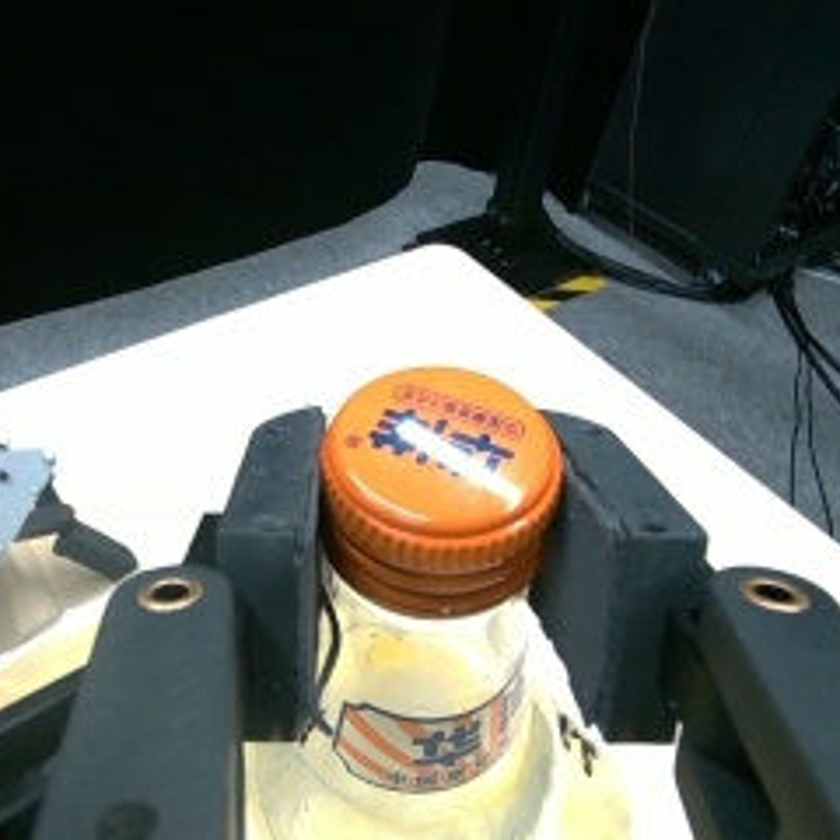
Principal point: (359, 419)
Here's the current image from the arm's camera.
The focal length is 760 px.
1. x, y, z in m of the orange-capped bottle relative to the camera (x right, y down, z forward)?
(0.005, 0.027, 0.090)
